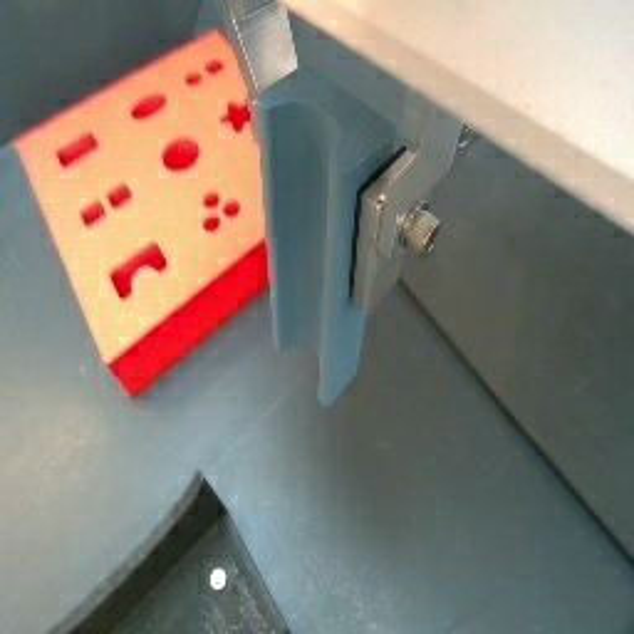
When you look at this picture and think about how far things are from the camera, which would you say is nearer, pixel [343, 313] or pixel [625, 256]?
Should be pixel [343, 313].

